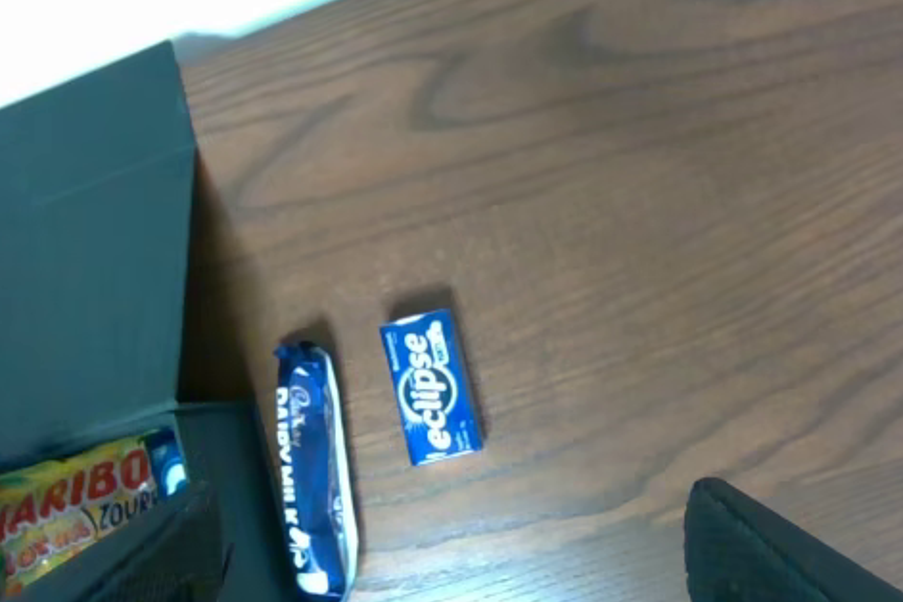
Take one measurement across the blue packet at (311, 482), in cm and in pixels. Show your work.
True size ≈ 3.6 cm
Endpoints: (281, 485), (348, 479)
Size in pixels = √((348 - 281)² + (485 - 479)²) = 67 px
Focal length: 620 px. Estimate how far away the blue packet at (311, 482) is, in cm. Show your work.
Depth = focal length × true size / size in pixels = 620 × 3.6 / 67 = 33.3 cm
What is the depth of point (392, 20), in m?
0.383
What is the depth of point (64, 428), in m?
0.298
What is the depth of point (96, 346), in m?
0.323
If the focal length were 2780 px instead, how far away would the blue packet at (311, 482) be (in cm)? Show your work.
Depth = focal length × true size / size in pixels = 2780 × 3.6 / 67 = 149.4 cm
